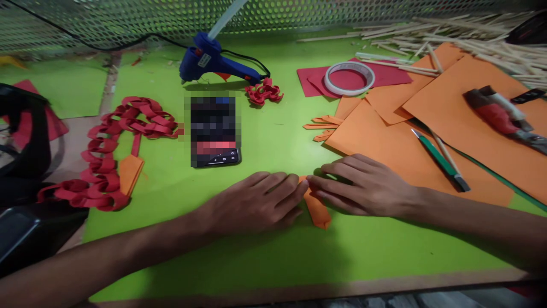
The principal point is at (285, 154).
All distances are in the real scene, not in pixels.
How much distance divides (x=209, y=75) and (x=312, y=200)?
0.358 meters

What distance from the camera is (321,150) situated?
0.231 m

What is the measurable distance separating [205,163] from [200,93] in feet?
0.564

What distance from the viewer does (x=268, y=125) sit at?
0.243 meters

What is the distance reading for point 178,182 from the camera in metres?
0.216

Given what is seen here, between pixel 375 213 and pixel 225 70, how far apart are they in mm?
350

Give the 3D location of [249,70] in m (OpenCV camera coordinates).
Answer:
(-0.062, -0.195, 0.235)

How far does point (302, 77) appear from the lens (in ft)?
0.866

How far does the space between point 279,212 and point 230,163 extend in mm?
123

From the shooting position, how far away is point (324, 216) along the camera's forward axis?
199 mm

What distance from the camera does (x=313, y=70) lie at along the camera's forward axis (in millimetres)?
271

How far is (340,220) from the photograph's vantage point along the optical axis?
20.3cm

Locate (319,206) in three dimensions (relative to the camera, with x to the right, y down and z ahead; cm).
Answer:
(5.3, 10.3, 20.4)

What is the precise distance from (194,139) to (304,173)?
0.856 ft

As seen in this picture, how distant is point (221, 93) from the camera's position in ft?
0.816

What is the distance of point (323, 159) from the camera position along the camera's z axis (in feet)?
0.746

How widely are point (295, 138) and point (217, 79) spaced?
213 mm

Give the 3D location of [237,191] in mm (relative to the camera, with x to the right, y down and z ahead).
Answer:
(-55, 55, 156)
